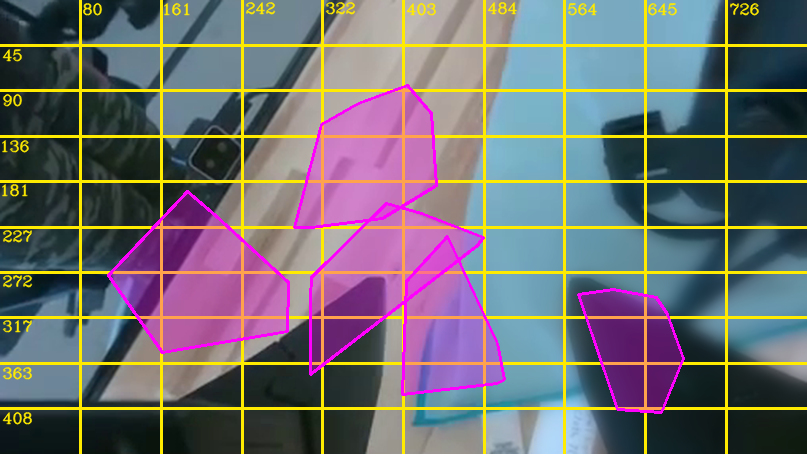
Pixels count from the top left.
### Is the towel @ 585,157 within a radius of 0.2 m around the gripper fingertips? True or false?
False

